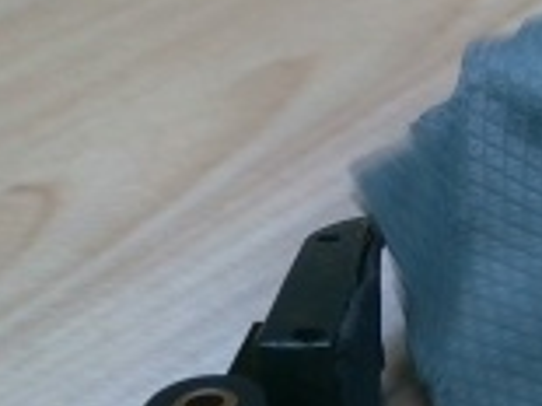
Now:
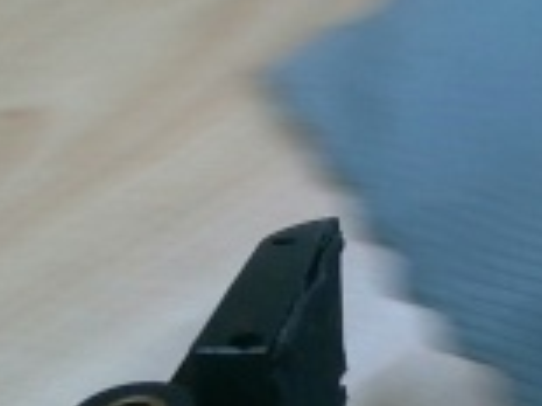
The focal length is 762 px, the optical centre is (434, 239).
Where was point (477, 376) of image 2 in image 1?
out of view
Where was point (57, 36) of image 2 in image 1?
[87, 96]
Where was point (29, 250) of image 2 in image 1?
[47, 354]
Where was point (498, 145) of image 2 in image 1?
out of view
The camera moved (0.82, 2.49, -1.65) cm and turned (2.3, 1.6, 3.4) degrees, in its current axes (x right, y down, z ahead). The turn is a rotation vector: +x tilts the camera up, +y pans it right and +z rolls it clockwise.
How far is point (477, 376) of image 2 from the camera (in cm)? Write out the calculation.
In image 1: out of view, so can't triangulate
Depth: about 12.2 cm
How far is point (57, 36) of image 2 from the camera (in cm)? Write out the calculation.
In image 1: (87, 96)
Lens distortion: small
With the camera's turn undone = (87, 96) rotated by (-2.3, -1.6, -3.4) degrees = (56, 147)
Disparity in y = 147 - 36 = 111 px
Pixels from centre = 147 - 239 = -92 px
Depth = (focal length * move down - pixels from centre * move ahead) / disparity = (762 * 2.49 - (-92) * (-1.65)) / 111 = (1897.38 - 151.8) / 111 = 1745.58 / 111 = 15.7 cm
